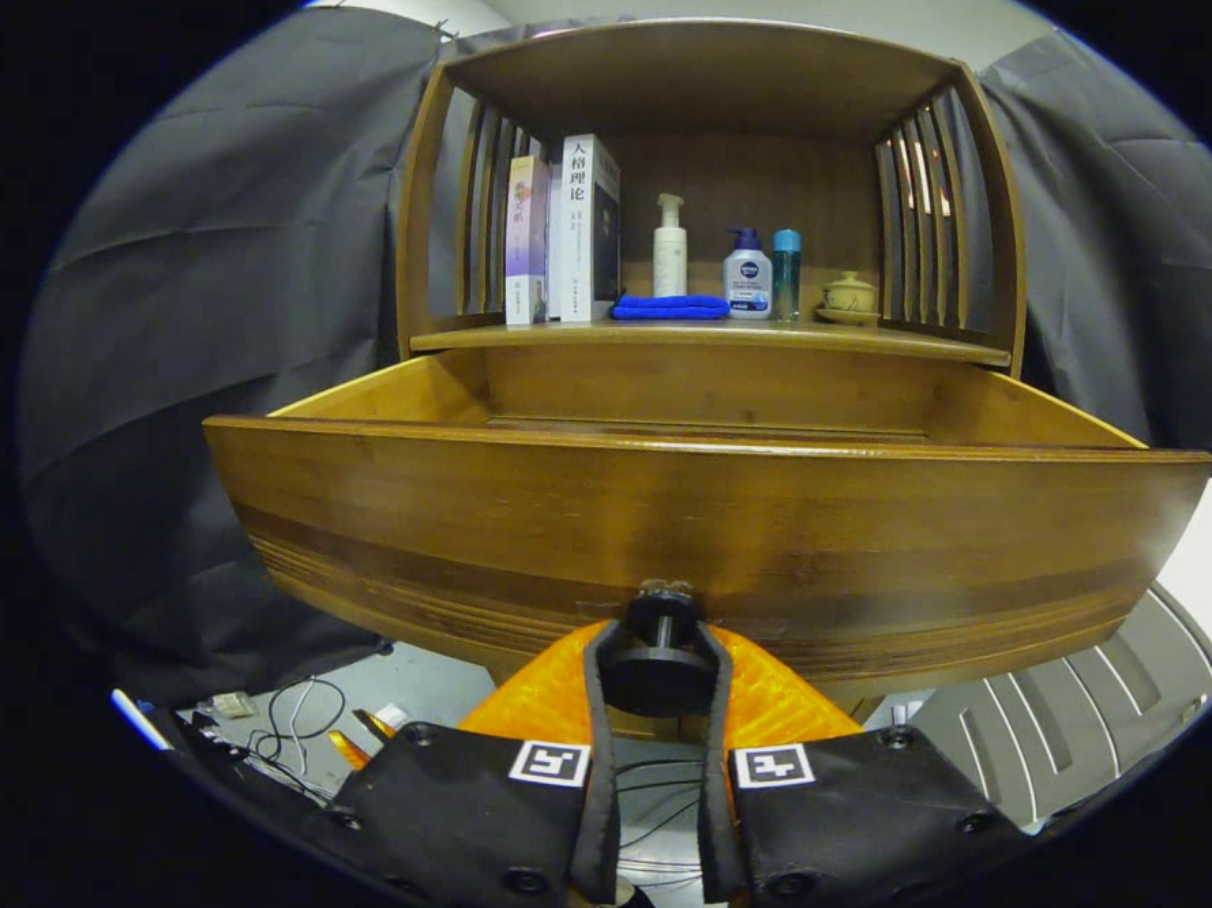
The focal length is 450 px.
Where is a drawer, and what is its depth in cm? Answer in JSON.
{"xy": [701, 516], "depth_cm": 14.1}
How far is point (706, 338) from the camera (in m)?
0.316
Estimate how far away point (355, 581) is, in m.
0.175
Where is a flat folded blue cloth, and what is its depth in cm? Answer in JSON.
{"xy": [671, 307], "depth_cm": 47.8}
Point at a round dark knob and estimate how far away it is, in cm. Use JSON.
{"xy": [660, 659], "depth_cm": 11.7}
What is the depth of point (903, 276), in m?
0.491
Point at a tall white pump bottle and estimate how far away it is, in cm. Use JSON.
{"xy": [671, 246], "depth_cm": 50.0}
